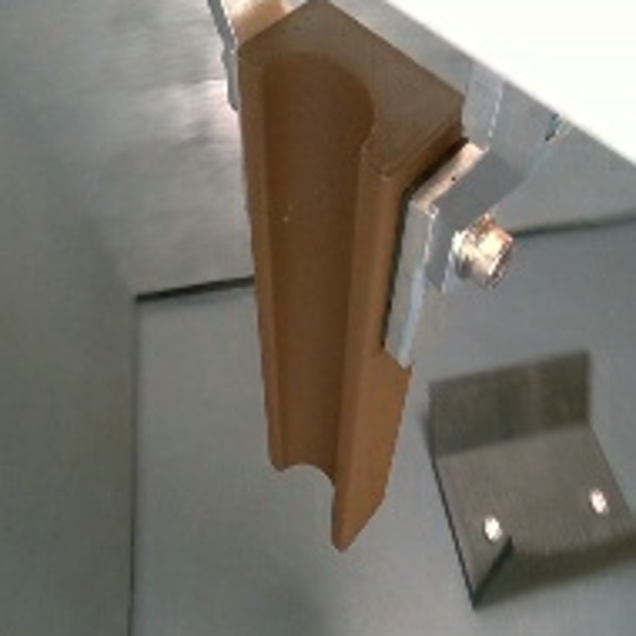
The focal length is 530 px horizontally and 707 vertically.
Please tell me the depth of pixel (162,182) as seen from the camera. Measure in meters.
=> 0.417 m.
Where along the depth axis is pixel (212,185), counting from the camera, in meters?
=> 0.423 m.
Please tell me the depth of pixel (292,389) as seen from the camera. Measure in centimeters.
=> 20.7 cm.
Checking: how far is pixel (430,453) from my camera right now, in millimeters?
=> 371 mm.
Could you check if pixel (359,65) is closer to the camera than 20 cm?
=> Yes.
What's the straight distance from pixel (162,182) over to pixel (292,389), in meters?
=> 0.259 m.
